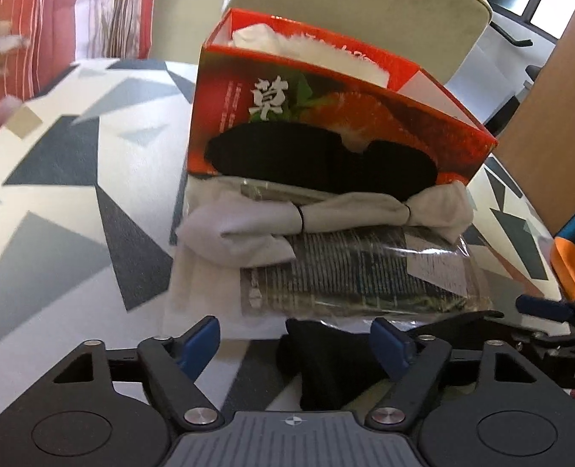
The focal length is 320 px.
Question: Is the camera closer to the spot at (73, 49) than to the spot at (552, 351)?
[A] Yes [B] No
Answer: B

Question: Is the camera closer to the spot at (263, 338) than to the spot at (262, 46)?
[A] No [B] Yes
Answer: B

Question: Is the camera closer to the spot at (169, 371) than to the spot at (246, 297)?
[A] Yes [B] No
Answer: A

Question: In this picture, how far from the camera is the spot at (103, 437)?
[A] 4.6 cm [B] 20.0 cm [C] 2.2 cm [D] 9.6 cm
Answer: A

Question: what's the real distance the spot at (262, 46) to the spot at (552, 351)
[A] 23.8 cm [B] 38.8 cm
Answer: B

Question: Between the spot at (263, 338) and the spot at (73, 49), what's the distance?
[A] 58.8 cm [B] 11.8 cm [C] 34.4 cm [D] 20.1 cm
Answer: A

